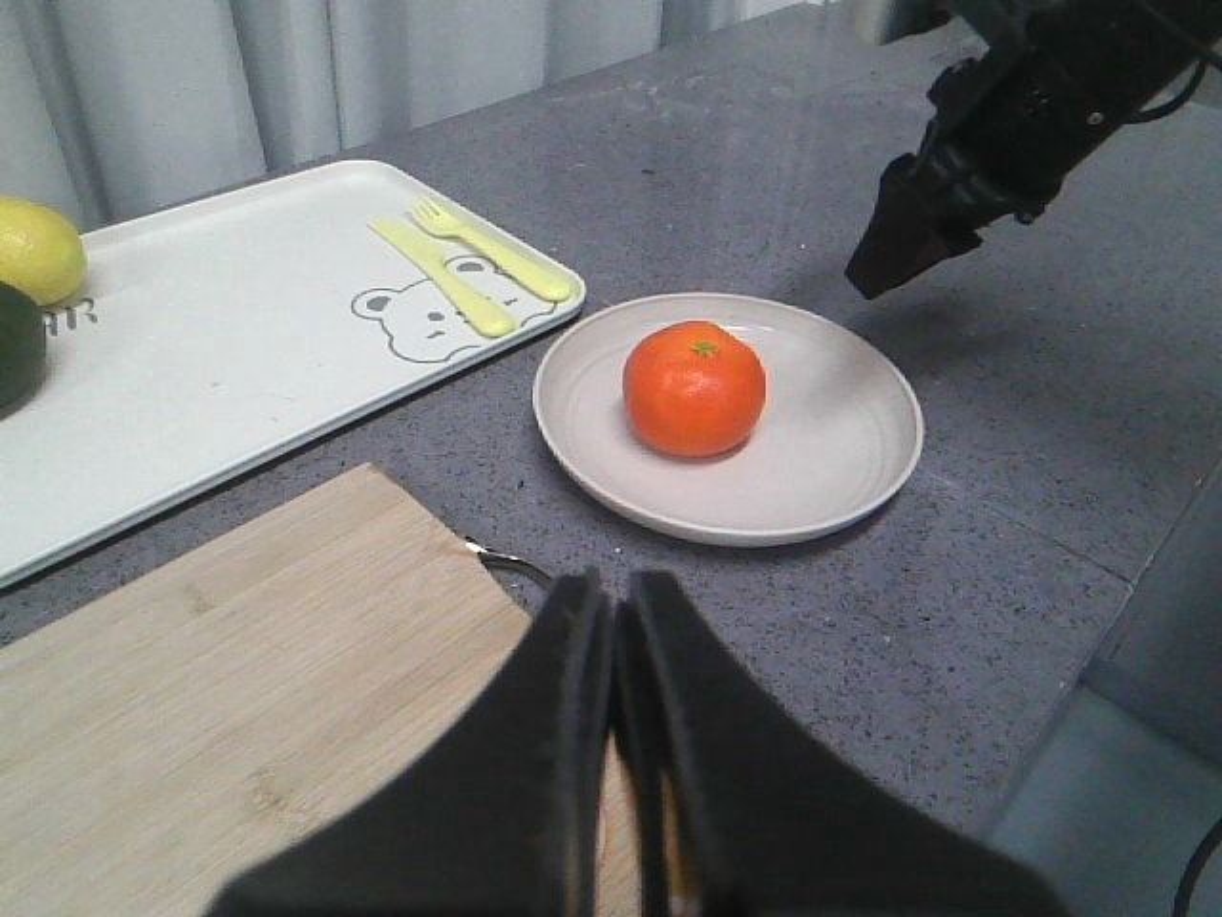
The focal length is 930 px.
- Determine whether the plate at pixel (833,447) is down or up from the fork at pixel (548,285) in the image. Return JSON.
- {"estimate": "down"}
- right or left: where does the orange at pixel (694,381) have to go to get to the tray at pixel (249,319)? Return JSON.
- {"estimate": "left"}
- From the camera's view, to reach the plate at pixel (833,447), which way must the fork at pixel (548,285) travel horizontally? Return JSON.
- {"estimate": "right"}
